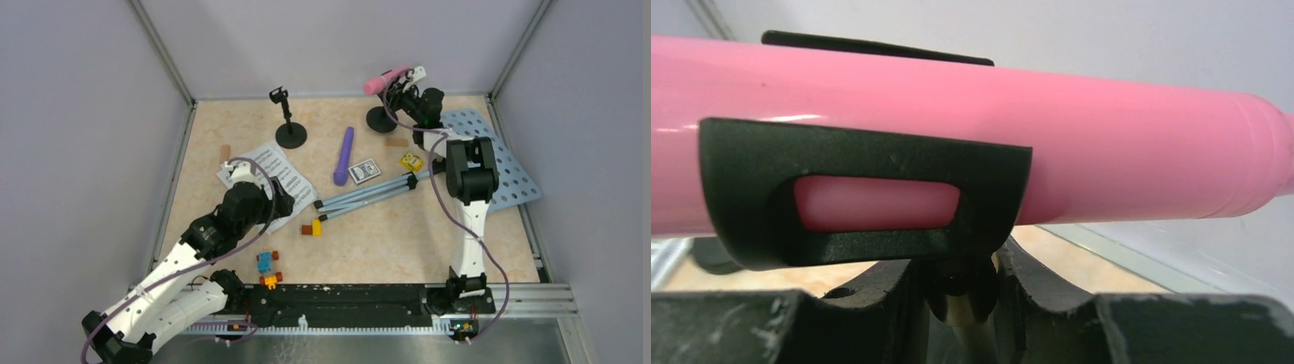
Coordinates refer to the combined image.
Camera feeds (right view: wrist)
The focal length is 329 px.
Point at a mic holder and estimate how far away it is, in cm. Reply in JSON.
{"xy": [867, 155], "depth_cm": 5.4}
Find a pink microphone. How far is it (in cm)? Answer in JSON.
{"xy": [954, 129], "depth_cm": 6.0}
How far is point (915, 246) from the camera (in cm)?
6.7
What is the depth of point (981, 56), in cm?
27.6
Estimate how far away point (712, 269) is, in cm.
33.6
